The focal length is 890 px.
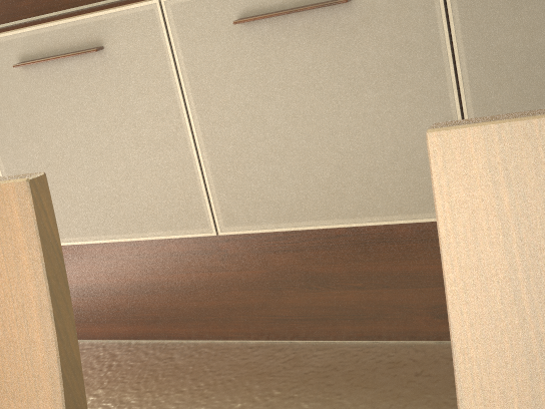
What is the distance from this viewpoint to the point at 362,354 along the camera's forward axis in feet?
7.92

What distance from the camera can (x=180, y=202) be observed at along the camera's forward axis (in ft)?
7.01

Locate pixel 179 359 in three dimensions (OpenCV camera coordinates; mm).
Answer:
(-275, 460, 2618)

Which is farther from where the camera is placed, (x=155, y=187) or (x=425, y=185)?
(x=155, y=187)

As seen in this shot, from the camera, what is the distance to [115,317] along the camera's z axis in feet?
9.22

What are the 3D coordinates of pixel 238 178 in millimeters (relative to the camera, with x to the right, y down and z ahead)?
(-78, -59, 2051)

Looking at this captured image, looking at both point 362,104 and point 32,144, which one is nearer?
point 362,104

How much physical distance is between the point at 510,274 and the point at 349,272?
6.67ft

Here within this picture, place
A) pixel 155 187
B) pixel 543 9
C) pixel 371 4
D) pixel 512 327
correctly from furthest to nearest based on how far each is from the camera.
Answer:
1. pixel 155 187
2. pixel 371 4
3. pixel 543 9
4. pixel 512 327

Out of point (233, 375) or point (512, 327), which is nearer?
point (512, 327)

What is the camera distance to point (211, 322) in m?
2.67

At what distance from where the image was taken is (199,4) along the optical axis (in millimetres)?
1935

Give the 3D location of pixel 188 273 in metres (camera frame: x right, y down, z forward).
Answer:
(-0.25, 0.20, 2.63)

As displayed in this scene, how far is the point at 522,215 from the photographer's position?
39 centimetres

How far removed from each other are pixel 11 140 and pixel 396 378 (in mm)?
1158

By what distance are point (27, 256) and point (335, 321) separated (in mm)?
2037

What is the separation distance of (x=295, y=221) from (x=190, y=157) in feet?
0.94

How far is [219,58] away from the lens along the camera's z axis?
196 centimetres

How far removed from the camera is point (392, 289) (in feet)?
7.84

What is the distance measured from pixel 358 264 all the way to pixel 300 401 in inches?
16.0

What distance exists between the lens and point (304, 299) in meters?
2.51

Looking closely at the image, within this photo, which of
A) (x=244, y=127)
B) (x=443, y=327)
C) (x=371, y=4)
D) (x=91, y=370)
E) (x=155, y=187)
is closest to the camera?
(x=371, y=4)

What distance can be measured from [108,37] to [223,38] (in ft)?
0.97
